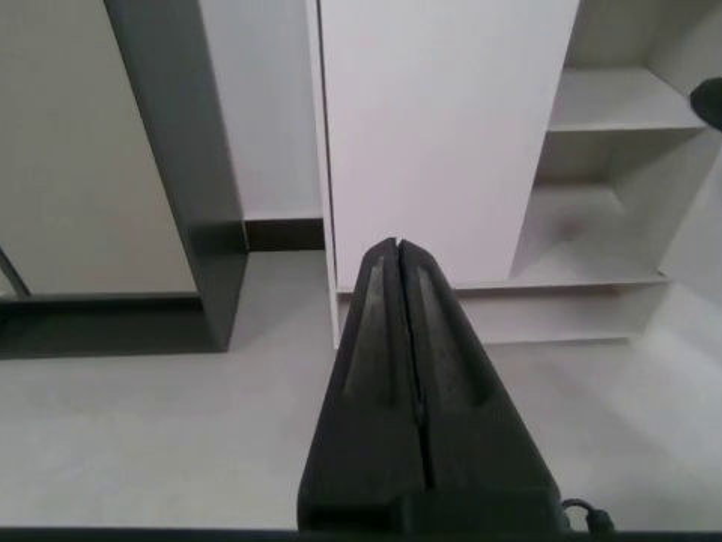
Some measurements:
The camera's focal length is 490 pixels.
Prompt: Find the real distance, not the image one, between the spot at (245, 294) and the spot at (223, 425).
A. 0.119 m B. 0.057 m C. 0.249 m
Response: C. 0.249 m

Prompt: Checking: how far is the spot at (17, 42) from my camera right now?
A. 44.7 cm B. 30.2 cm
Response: A. 44.7 cm

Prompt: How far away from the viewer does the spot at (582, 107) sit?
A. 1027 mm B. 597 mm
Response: B. 597 mm

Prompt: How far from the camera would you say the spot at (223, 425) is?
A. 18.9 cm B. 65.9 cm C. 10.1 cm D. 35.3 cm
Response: B. 65.9 cm

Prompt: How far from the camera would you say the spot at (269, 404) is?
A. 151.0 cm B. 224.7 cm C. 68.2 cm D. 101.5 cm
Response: C. 68.2 cm

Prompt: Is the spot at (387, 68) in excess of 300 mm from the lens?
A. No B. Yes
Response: B. Yes

